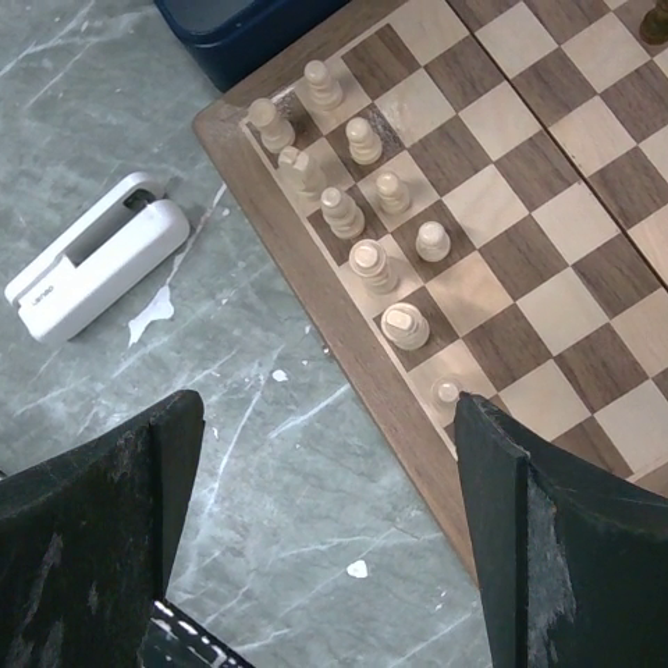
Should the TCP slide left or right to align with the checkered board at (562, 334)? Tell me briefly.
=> Going by the photo, right.
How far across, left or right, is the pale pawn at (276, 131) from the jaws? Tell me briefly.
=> Just about 31mm to the left.
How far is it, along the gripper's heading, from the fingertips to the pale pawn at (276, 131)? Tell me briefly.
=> Approximately 183mm.
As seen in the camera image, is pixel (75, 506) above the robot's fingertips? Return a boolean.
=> False.
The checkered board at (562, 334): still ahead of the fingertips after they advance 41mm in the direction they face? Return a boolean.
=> true
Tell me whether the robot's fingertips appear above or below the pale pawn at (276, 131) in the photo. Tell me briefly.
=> In the photo, the robot's fingertips are below the pale pawn at (276, 131).
